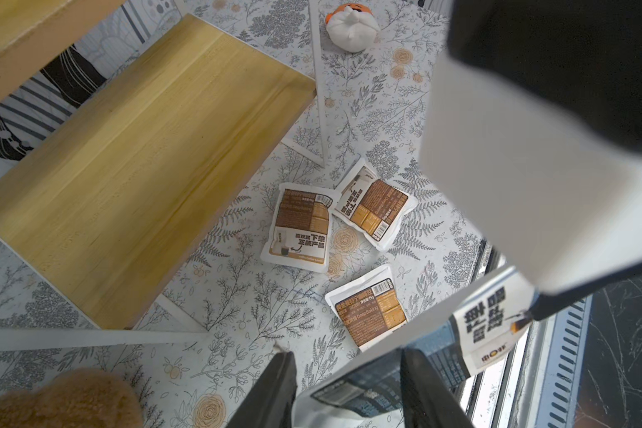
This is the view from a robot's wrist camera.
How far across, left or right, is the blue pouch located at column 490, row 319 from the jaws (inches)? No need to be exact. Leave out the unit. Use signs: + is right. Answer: 2
